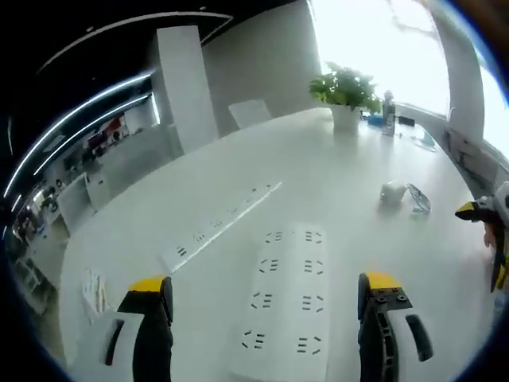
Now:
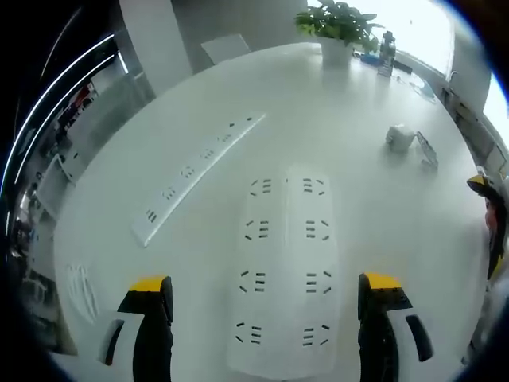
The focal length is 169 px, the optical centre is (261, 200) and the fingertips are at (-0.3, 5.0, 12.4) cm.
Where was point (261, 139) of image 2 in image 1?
[277, 202]
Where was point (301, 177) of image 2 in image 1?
[304, 230]
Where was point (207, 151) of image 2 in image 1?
[233, 208]
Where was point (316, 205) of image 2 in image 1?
[314, 250]
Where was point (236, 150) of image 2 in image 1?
[257, 210]
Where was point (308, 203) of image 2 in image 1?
[308, 248]
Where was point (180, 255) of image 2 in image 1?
[203, 284]
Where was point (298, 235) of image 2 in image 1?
[298, 270]
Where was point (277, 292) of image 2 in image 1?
[279, 308]
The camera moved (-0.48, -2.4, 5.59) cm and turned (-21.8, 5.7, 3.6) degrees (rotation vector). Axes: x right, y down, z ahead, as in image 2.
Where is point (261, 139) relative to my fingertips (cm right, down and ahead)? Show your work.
Match in image 1: (277, 202)
Lens distortion: small
Without the rotation = (277, 202) rotated by (21.8, -5.7, -3.6) degrees = (258, 134)
Shift in y = 134 − 139 = -5 px, too small to triangulate
Depth by eye ≈ 24.6 cm
Right of the camera ≈ -0.1 cm
Down from the camera ≈ -9.3 cm
From the fingertips = (right, down, depth) − fingertips = (-0.1, -9.3, 24.6) − (-0.3, 5.0, 12.4) = (0.2, -14.3, 12.2) cm
Is that point where the fingertips would close? no
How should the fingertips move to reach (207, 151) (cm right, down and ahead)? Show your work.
Match in image 1: (233, 208)
Lens distortion: small
Without the rotation = (233, 208) rotated by (21.8, -5.7, -3.6) degrees = (212, 143)
Shift in y = 143 − 151 = -8 px, too small to triangulate
Depth by eye ≈ 24.9 cm
Right of the camera ≈ -8.5 cm
Down from the camera ≈ -7.7 cm
From the fingertips = (right, down, depth) − fingertips = (-8.5, -7.7, 24.9) − (-0.3, 5.0, 12.4) = (-8.2, -12.7, 12.5) cm
Is that point where the fingertips would close? no
